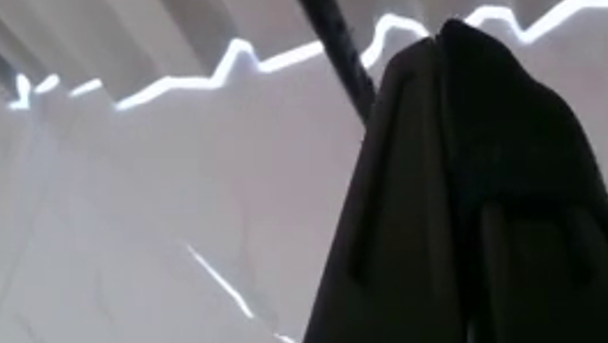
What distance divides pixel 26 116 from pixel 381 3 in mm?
925

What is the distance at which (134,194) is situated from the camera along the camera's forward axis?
1644mm

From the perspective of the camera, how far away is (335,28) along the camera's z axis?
80.2 centimetres

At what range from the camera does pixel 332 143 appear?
152.8 centimetres

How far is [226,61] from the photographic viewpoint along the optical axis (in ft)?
5.597

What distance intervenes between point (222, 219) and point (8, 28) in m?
0.710

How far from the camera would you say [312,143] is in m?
1.544

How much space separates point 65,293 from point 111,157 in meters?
0.311

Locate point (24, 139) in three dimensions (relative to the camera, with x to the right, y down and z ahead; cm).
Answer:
(-65.6, -8.0, 184.4)

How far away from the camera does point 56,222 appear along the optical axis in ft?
5.512

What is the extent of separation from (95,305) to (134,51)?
54.9 cm

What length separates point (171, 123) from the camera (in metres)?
1.709

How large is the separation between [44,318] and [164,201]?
12.47 inches

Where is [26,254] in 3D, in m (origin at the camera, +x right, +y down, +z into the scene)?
(-0.577, 0.170, 1.666)

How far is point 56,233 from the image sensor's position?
166.5 cm

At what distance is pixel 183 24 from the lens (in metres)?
1.608

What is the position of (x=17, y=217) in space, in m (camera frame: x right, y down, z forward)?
(-0.621, 0.096, 1.727)

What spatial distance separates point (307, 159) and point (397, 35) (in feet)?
1.060
